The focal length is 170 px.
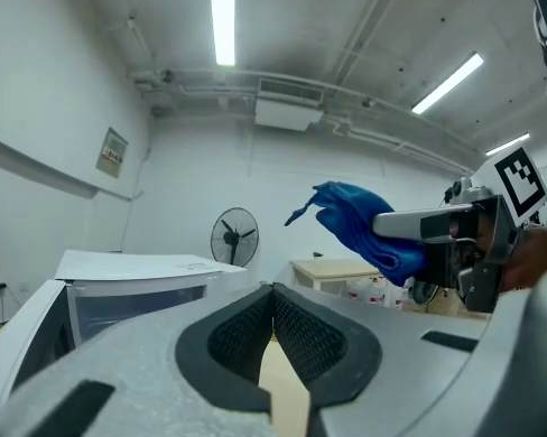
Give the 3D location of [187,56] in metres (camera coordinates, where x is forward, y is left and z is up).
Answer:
(1.472, 1.108, 2.084)

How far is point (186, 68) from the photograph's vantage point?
1.479 metres

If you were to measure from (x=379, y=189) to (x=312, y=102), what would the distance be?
2.010 meters

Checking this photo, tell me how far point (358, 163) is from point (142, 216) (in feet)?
12.272

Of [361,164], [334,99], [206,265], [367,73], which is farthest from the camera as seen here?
[361,164]

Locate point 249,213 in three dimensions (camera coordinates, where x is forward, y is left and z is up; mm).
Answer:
(2223, 318, 64)

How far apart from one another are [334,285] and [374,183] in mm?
1966

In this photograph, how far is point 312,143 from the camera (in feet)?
8.982

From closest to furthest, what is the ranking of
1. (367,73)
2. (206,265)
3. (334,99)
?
1. (206,265)
2. (367,73)
3. (334,99)

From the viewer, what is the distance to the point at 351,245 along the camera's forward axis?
0.669 ft

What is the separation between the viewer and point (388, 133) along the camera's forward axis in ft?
8.945

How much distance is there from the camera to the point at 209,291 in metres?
0.390

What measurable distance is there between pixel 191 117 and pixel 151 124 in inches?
28.07

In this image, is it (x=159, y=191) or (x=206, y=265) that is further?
(x=159, y=191)

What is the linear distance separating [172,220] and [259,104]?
2.075 m

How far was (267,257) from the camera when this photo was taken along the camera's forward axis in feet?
7.987

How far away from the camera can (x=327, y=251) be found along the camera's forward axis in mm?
2599

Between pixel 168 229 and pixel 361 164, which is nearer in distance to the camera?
pixel 168 229

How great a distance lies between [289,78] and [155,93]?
2028 mm

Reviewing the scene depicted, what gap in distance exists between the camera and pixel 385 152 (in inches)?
118.56

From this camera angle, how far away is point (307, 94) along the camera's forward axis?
6.236ft

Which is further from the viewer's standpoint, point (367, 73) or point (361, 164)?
point (361, 164)

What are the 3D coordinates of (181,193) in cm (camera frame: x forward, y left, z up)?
(230.5, 137.8, 35.9)
